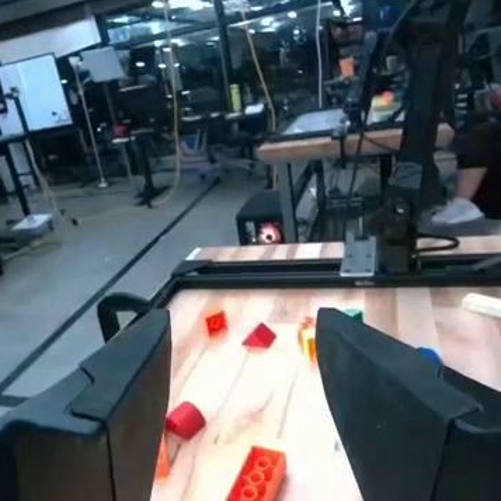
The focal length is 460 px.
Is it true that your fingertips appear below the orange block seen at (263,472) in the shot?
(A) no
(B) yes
(A)
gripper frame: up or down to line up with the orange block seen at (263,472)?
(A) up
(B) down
(B)
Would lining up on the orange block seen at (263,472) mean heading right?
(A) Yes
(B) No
(A)
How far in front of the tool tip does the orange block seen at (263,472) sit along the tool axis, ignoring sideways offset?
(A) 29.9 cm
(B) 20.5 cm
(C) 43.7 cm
(B)
